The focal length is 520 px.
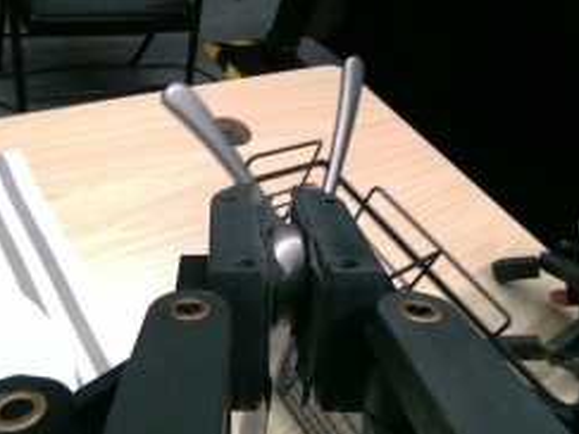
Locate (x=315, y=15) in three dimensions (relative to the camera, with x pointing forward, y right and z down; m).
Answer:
(1.743, 0.085, -0.677)

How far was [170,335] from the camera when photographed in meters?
0.064

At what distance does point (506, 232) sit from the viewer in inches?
23.59

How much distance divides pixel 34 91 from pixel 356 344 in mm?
1583

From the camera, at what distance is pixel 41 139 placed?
472 mm

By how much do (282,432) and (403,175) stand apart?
0.346 metres

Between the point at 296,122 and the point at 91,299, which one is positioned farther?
the point at 296,122

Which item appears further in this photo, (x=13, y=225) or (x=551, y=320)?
(x=551, y=320)

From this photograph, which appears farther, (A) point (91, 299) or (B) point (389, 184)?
(B) point (389, 184)

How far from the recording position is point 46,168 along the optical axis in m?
0.449

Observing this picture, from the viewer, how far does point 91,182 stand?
45.5 centimetres

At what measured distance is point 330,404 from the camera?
8.6 centimetres

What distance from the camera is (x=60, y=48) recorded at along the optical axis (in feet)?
5.234

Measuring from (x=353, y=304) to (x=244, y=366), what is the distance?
2.0 cm

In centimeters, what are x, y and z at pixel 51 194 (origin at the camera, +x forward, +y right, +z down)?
(43.2, -20.8, -2.0)

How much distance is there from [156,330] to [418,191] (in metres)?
0.558

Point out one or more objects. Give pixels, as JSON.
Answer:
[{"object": "knife handle", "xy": [279, 261]}]

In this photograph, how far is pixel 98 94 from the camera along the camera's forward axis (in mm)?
1504
